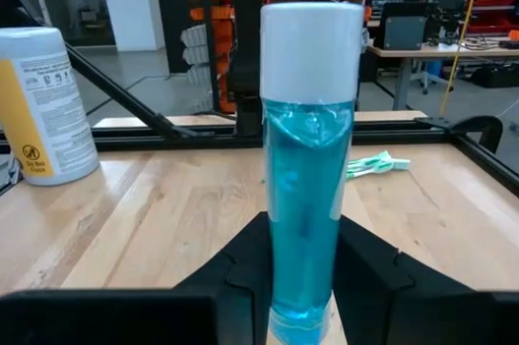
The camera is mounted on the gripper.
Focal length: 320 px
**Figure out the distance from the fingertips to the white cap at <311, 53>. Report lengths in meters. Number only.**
0.061

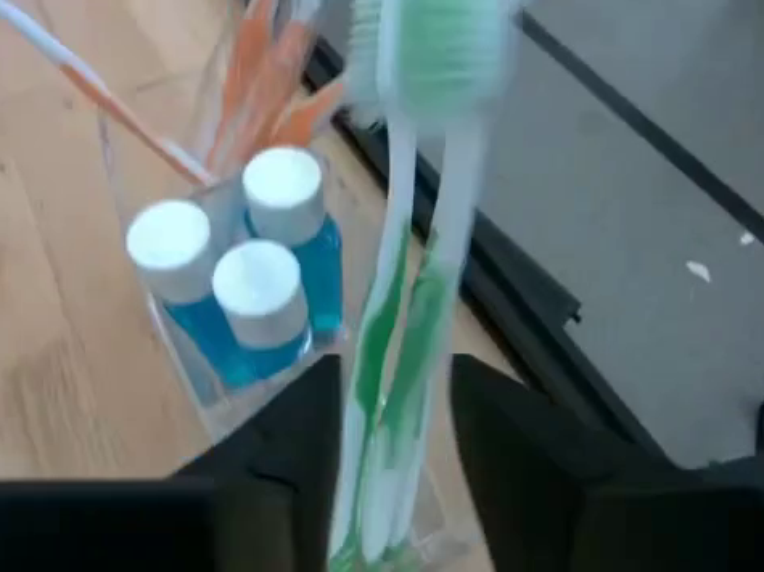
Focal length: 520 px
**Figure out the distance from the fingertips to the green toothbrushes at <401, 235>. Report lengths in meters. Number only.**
0.030

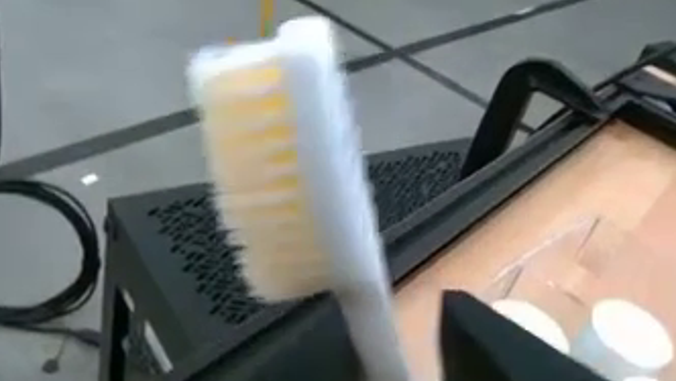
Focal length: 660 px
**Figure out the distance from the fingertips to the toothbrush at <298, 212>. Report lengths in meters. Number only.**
0.038

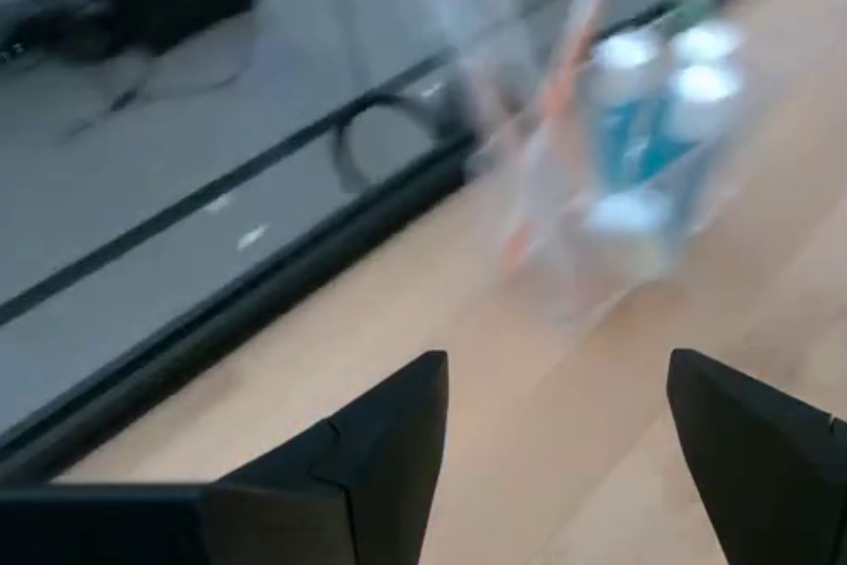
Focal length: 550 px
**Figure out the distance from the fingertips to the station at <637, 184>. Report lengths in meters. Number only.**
0.144

